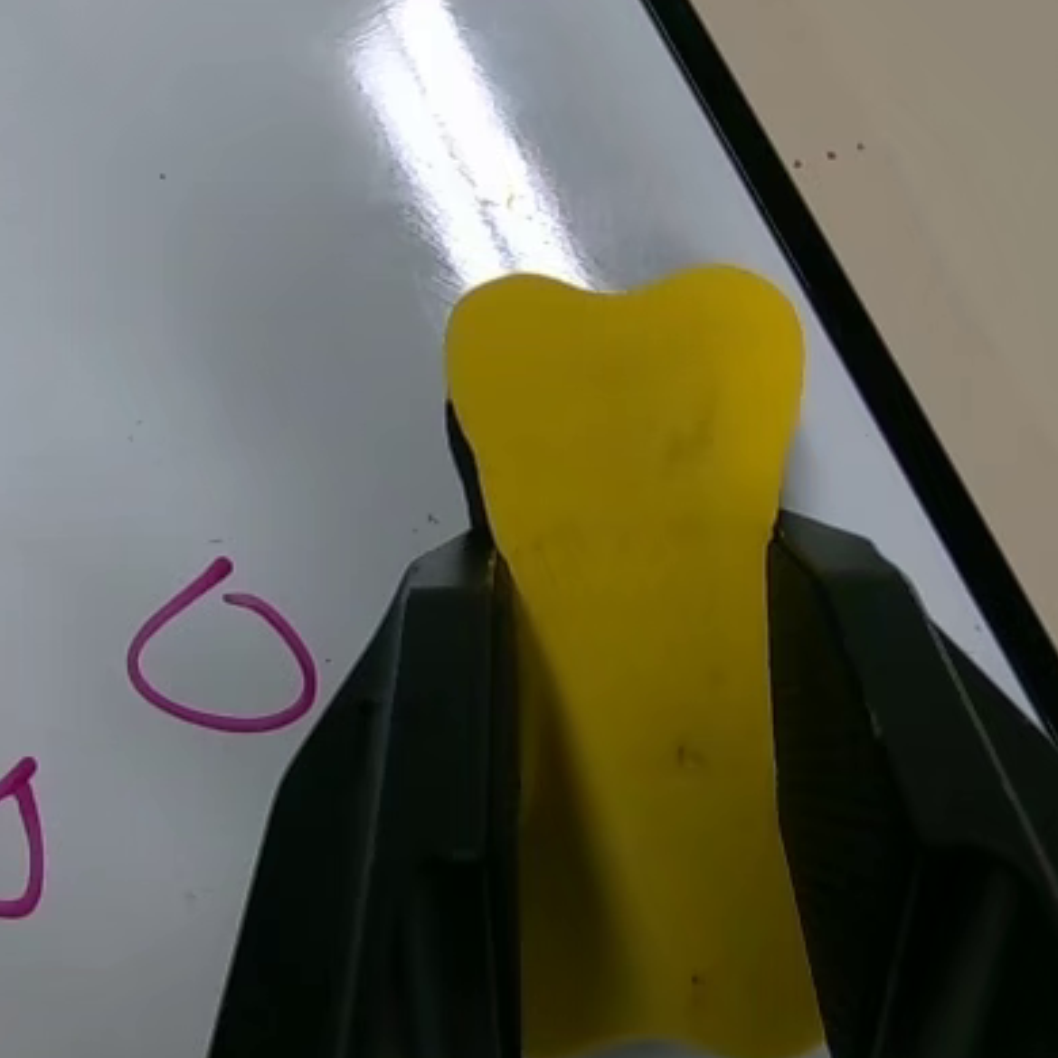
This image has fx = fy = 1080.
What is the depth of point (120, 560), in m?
0.121
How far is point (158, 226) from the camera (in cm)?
12.6
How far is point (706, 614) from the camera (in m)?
0.091
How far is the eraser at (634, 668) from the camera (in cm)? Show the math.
True span ≈ 6.4 cm
Edges: (624, 293), (645, 1039)
Span in pixels = sqrt((645 - 624)^2 + (1039 - 293)^2) = 746 px
Depth = focal length * true span / span in pixels = 1080 * 6.4 / 746 = 9.3 cm
